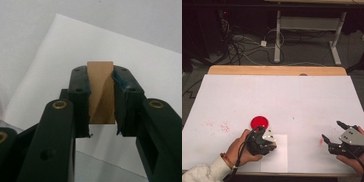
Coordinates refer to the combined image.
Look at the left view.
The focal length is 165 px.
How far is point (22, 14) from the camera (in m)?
0.146
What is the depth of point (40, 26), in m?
0.143
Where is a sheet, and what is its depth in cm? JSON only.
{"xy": [164, 87], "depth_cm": 12.7}
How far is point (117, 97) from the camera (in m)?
0.095
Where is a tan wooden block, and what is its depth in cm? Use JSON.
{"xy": [101, 91], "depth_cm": 10.1}
